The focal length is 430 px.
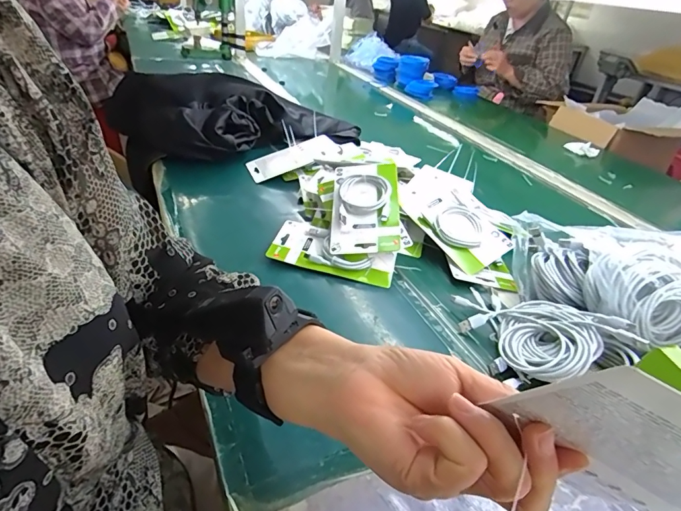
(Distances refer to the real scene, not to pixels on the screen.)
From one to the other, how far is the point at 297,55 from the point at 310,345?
2093 mm

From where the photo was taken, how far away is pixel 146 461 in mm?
317

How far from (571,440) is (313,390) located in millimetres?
132

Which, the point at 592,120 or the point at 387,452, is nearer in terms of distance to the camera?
the point at 387,452

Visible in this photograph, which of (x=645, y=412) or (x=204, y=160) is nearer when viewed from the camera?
(x=645, y=412)

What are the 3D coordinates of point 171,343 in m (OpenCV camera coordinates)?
(-0.124, 0.065, 0.318)

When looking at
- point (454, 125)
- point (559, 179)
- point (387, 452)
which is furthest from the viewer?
point (454, 125)

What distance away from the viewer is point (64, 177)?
0.791ft

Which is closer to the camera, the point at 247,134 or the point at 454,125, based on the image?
the point at 247,134

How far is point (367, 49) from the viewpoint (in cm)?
199.7

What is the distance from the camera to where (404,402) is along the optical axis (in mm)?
238

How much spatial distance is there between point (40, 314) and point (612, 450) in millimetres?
258

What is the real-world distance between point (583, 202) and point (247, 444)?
2.978 ft

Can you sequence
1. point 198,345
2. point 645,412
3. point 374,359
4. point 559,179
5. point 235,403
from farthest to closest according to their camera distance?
point 559,179 → point 235,403 → point 198,345 → point 374,359 → point 645,412

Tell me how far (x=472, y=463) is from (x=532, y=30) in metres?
2.031

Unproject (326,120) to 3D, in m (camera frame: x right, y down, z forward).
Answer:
(-0.035, -0.345, 1.106)

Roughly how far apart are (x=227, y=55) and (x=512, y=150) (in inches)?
51.24

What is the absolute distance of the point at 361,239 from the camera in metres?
0.622

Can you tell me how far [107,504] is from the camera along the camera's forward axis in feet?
0.881

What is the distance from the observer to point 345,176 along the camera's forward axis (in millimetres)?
697

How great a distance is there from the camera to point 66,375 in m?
0.201

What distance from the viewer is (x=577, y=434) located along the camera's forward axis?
0.639ft

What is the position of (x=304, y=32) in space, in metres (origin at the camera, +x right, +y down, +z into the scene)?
(-0.168, -1.041, 2.023)
